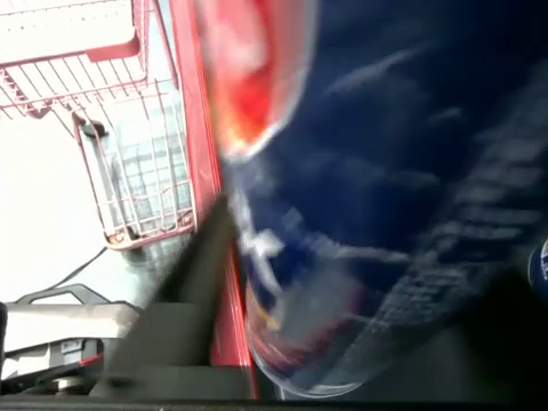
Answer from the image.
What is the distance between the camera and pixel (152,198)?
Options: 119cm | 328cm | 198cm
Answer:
119cm
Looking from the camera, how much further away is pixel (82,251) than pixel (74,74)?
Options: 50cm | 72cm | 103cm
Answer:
50cm
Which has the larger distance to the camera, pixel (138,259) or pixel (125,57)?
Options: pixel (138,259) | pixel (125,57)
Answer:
pixel (138,259)
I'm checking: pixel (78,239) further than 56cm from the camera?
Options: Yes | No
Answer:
Yes
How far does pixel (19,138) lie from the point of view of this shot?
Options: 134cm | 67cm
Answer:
134cm
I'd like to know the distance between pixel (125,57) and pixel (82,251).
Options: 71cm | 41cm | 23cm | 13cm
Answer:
71cm
